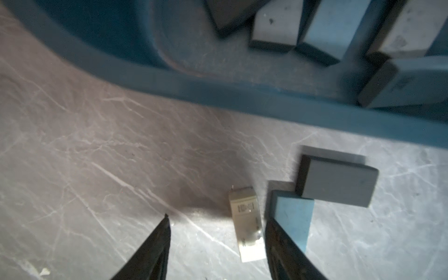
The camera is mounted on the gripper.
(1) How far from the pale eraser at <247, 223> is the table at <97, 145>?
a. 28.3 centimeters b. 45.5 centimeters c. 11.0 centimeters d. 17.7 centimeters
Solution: c.
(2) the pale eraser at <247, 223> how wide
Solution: 1.8 centimeters
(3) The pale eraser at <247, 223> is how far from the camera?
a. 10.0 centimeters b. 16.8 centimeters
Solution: a.
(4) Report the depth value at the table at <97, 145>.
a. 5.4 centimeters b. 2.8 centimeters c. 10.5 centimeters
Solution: c.
